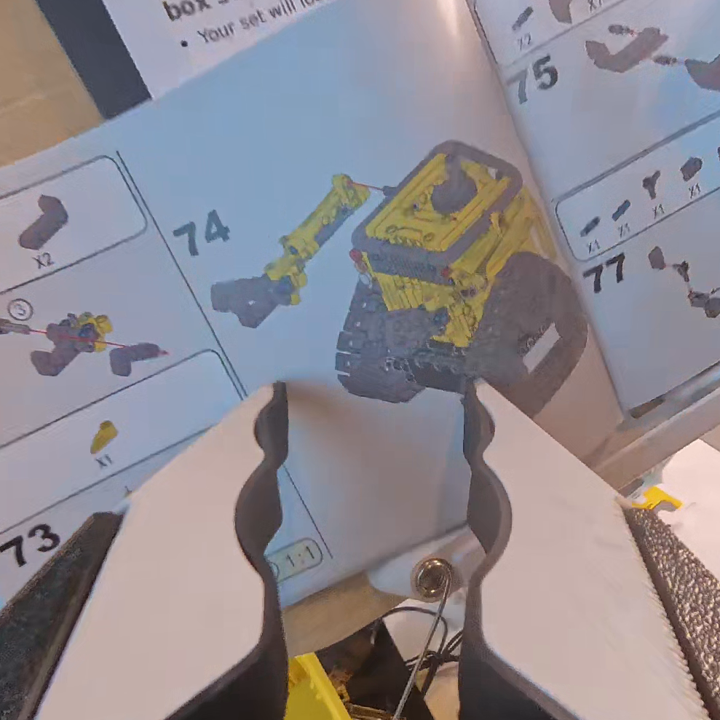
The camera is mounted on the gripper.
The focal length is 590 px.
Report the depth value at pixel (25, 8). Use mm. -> 145 mm
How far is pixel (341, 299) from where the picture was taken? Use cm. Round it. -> 15 cm
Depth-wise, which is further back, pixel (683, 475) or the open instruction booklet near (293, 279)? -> Pixel (683, 475)
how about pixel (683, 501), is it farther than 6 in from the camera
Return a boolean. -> True
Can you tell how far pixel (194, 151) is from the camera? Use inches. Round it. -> 6 in
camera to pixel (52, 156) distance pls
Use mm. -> 140 mm
